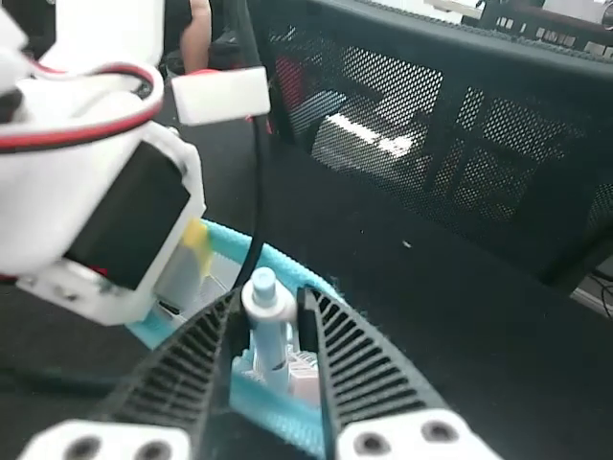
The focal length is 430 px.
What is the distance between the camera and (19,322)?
0.964 feet

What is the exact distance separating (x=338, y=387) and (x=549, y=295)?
32.0cm

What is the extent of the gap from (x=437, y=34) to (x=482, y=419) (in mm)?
291

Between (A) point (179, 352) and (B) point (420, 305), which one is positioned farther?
(B) point (420, 305)

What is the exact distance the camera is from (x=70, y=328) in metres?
0.296

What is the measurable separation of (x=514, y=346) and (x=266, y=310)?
0.257 m

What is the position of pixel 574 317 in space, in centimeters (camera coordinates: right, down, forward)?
(20.2, 6.8, 33.8)

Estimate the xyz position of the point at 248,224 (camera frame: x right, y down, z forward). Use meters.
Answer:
(-0.058, -0.005, 0.378)

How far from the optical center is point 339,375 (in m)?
0.094

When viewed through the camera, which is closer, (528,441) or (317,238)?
(528,441)

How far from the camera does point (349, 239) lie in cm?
37.4

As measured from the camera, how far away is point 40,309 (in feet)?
0.993

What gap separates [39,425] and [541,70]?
41.6cm

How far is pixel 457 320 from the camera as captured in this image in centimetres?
32.6

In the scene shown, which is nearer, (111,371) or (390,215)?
(111,371)

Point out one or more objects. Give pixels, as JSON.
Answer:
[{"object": "white capped stick", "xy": [260, 288]}]

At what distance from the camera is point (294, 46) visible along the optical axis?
459 millimetres

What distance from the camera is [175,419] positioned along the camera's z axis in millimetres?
81
